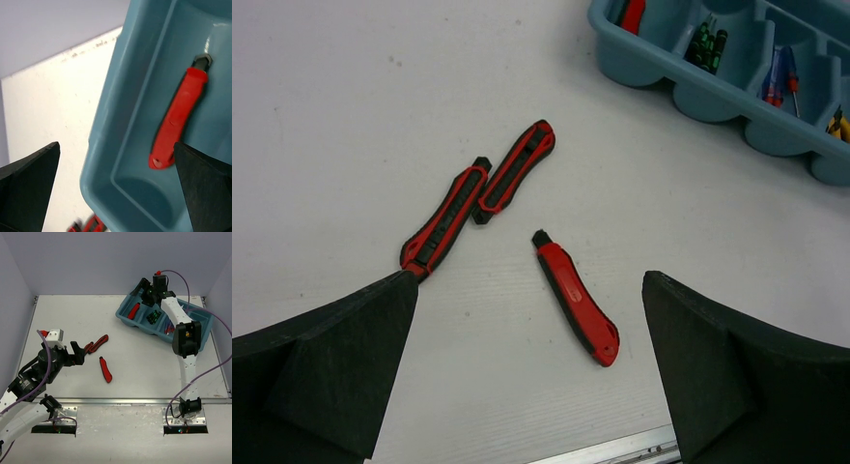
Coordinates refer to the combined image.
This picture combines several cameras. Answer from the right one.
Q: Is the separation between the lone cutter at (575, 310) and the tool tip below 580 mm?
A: yes
